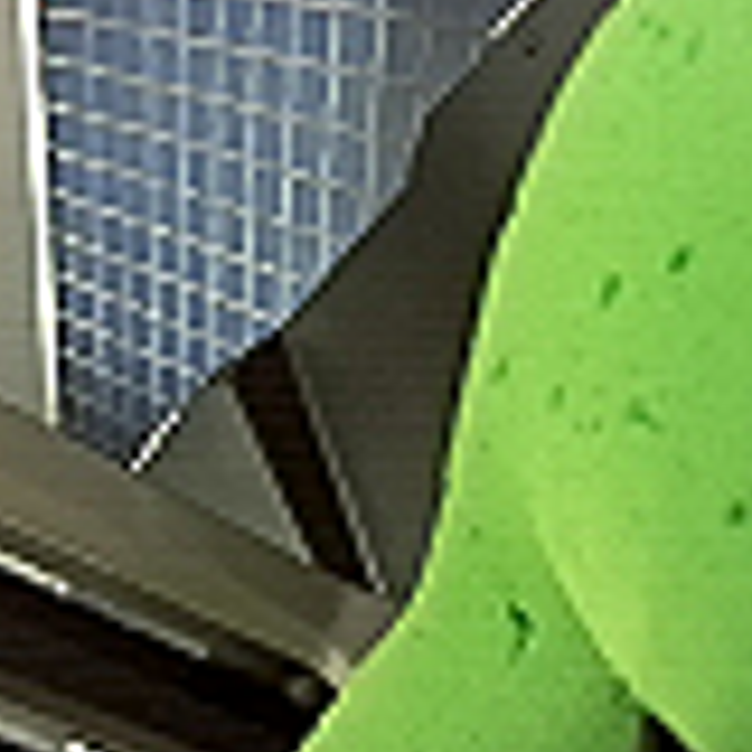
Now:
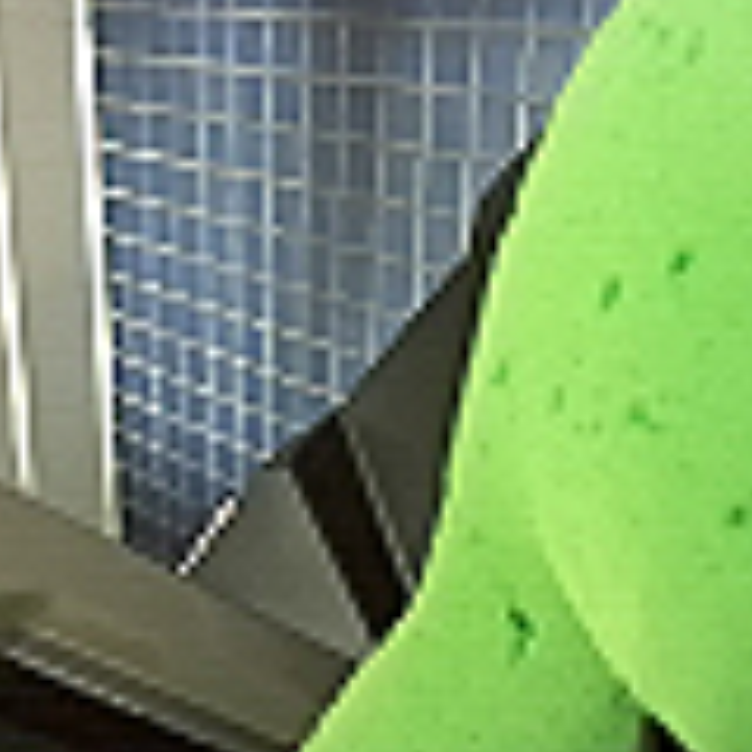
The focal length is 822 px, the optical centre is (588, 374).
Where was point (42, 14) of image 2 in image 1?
out of view
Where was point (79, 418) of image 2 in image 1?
[21, 344]
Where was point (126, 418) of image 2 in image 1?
[70, 345]
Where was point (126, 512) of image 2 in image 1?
[70, 440]
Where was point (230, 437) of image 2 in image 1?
[177, 366]
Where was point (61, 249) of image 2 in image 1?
[0, 168]
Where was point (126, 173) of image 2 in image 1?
[70, 93]
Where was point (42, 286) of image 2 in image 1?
out of view
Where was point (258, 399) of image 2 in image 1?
[206, 329]
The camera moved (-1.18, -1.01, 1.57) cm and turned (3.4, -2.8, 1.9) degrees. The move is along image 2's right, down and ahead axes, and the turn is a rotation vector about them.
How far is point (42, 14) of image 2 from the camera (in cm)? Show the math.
Same point in image 1: out of view, so can't triangulate
Depth by eye ≈ 90.3 cm
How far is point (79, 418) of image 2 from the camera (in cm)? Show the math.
Same point in image 1: (21, 344)
Lens distortion: small
With the camera's turn undone = (21, 344) rotated by (-3.4, 2.8, -1.9) degrees = (78, 411)
Parallax in y = 411 − 418 = -7 px, too small to triangulate
Depth by eye ≈ 106.7 cm
